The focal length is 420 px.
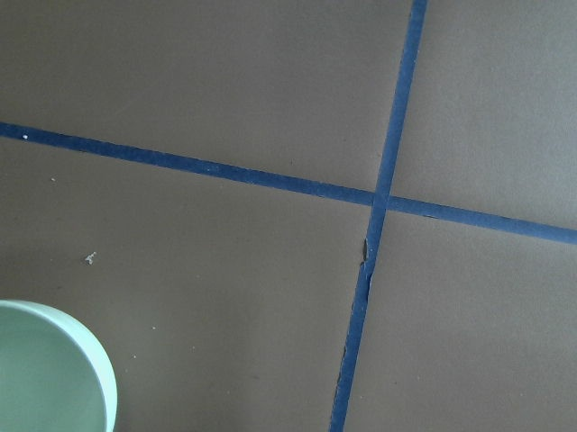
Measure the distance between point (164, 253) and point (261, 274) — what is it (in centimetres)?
6.9

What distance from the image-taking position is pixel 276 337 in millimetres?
291

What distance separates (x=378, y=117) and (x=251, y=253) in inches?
5.06

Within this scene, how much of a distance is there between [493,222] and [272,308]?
0.540 ft

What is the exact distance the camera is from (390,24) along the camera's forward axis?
11.26 inches

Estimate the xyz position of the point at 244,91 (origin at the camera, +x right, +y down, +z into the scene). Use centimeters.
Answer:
(-3.1, -8.5, 28.6)

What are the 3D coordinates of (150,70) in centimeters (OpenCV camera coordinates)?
(-9.6, -9.9, 28.6)

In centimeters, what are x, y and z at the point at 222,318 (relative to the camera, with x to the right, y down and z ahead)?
(-4.7, 7.2, 29.0)

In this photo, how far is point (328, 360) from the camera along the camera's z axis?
29.1 centimetres

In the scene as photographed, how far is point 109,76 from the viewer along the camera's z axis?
0.286m

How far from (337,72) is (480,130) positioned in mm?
107

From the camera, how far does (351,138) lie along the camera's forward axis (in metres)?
0.288

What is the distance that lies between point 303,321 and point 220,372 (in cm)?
6.8

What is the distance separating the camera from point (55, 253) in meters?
0.289

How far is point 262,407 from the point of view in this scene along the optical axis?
11.49 inches

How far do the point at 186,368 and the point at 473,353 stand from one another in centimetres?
20.1

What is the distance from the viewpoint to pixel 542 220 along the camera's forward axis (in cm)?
29.0

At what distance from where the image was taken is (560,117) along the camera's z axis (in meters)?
0.288
